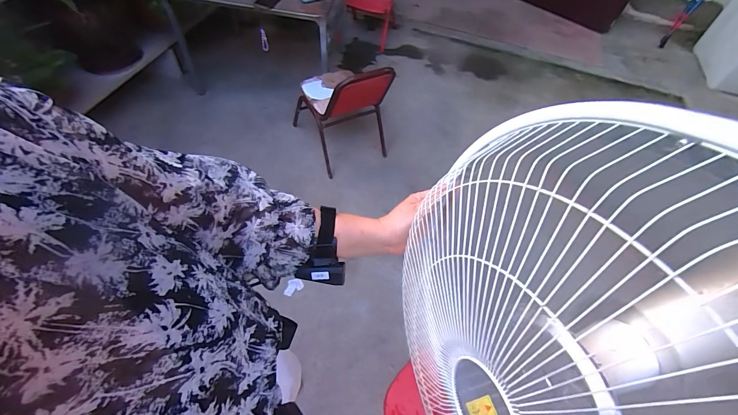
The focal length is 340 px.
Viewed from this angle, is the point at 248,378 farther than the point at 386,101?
No

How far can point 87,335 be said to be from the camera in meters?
0.212

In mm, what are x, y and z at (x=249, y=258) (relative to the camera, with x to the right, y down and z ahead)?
(-140, 60, 402)

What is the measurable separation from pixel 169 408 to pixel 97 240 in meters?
0.127

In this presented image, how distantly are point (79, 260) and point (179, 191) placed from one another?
0.369 feet

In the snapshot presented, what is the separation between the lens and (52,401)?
0.190m

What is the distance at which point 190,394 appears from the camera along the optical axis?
253mm

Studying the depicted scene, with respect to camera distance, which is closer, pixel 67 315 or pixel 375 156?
pixel 67 315

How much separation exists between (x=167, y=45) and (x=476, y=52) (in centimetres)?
194.4

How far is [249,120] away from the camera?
6.490 ft

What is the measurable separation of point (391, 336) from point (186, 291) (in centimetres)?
114.3

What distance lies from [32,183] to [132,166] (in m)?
0.075

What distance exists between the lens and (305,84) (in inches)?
65.29

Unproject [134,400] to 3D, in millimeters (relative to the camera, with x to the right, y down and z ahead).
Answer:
(-155, 128, 227)

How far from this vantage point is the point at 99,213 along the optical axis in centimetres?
23.9

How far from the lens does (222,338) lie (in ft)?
0.920

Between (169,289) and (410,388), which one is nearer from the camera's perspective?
(169,289)

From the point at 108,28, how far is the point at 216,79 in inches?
22.00

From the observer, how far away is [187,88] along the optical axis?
1957mm

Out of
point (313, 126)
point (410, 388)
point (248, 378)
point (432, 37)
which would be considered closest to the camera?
point (248, 378)

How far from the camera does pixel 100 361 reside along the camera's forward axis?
0.216 meters

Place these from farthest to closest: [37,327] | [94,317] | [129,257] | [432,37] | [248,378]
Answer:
[432,37] → [248,378] → [129,257] → [94,317] → [37,327]

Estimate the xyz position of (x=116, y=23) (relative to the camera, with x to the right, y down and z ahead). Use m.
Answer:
(-1.178, -0.858, 1.591)
